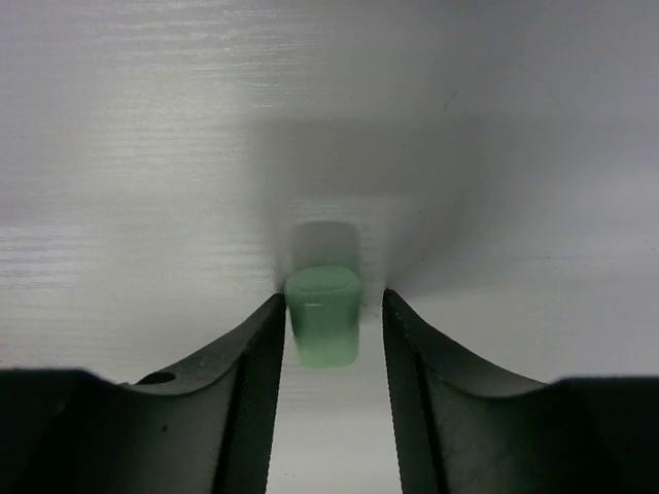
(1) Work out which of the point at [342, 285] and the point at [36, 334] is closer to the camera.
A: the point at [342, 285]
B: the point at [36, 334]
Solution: A
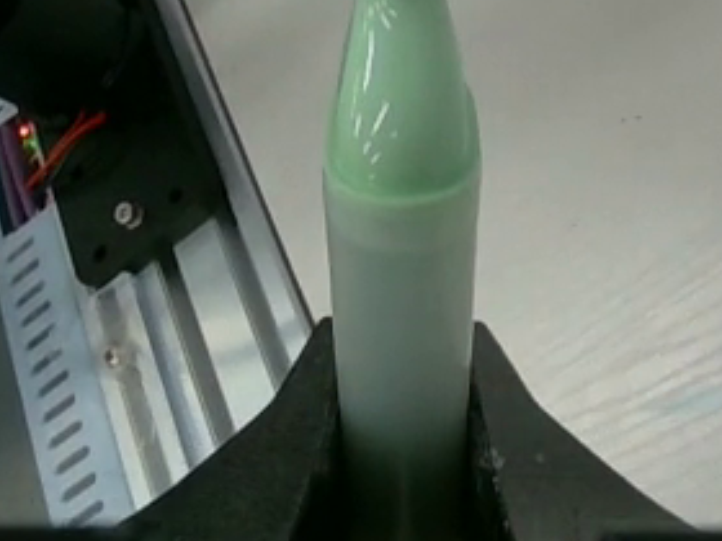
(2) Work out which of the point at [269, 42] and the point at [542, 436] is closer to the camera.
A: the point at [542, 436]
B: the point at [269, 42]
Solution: A
